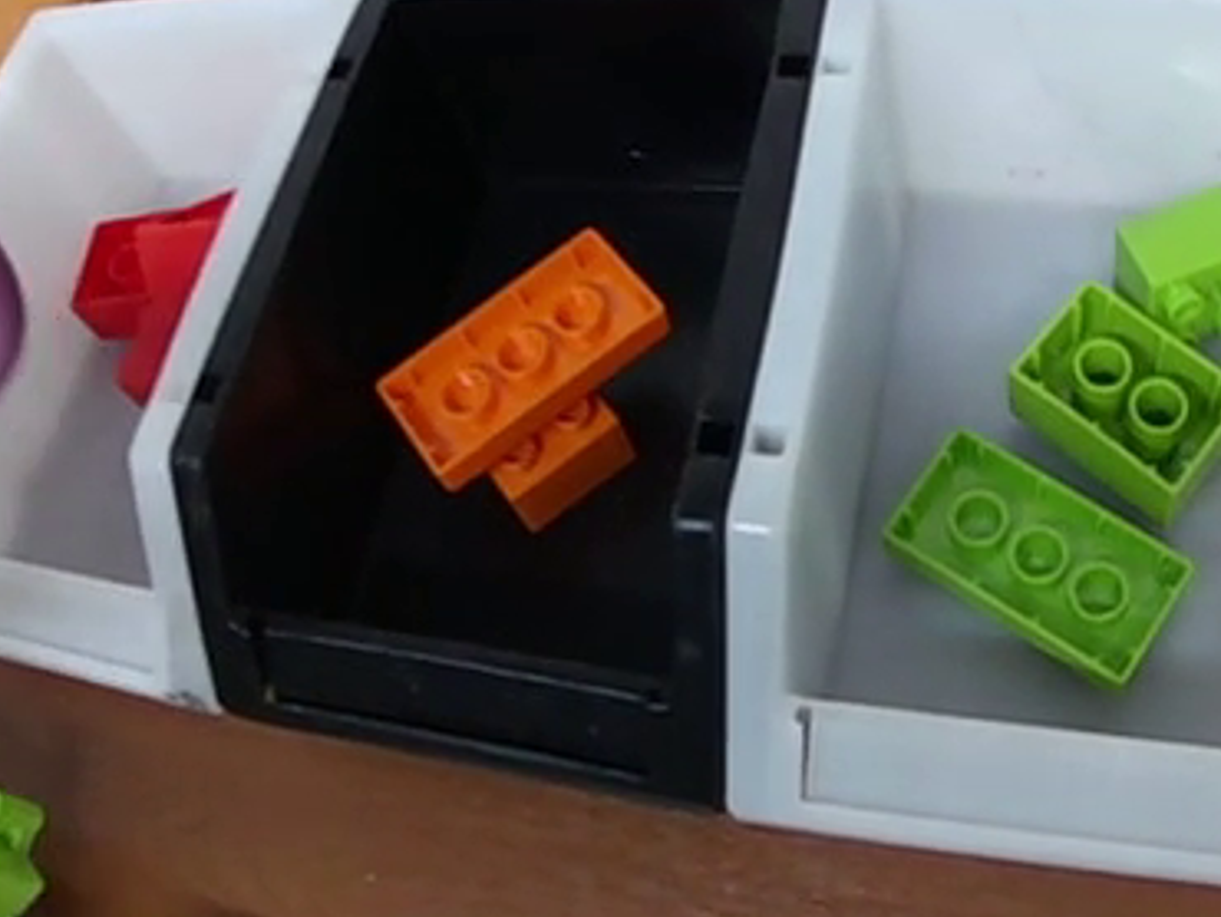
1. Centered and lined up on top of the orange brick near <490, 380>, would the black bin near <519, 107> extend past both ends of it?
yes
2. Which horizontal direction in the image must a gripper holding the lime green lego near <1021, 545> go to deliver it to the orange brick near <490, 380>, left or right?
left
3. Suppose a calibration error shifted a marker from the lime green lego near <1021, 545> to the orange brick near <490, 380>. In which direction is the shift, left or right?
left
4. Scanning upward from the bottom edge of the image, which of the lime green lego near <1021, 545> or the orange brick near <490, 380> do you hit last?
the orange brick
